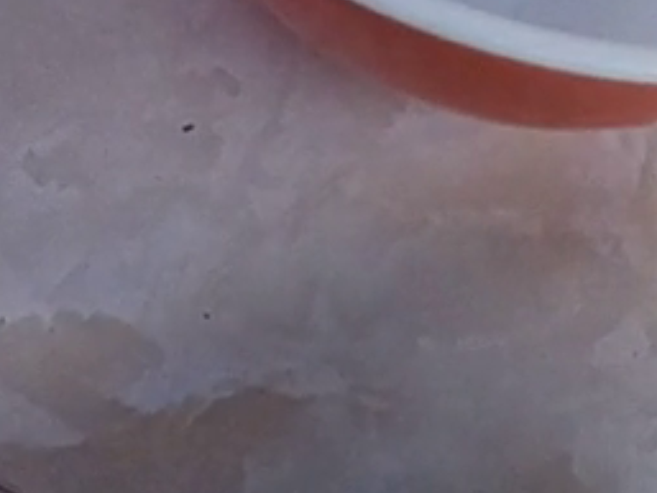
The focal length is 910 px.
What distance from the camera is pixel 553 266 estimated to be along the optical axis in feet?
0.445

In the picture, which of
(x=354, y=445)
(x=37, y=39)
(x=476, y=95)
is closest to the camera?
(x=476, y=95)

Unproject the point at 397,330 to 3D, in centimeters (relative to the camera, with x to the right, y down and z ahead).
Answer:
(1.0, 1.2, 13.1)

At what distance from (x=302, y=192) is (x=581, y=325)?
0.047 metres

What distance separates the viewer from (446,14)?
8.3 cm

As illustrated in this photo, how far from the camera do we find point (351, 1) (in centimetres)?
8.6

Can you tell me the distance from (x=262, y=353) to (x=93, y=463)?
29 mm

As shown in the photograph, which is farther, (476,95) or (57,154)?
(57,154)

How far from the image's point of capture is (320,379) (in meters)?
0.128

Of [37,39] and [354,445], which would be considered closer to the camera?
[354,445]

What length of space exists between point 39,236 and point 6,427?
29 millimetres

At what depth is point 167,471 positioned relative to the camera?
122mm

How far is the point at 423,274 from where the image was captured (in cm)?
13.4

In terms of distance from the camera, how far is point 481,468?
12.4cm

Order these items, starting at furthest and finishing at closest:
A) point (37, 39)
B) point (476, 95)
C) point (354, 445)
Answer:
point (37, 39)
point (354, 445)
point (476, 95)

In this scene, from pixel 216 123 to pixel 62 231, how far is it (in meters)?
0.029

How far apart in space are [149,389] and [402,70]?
5.7cm

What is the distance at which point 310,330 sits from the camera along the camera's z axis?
13.0cm

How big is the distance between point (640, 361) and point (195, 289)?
2.66 inches

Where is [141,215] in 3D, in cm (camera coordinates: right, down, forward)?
(-2.8, -0.5, 13.5)

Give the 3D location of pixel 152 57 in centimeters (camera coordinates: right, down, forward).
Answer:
(-2.9, -3.1, 14.5)

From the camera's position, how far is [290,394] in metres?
0.127
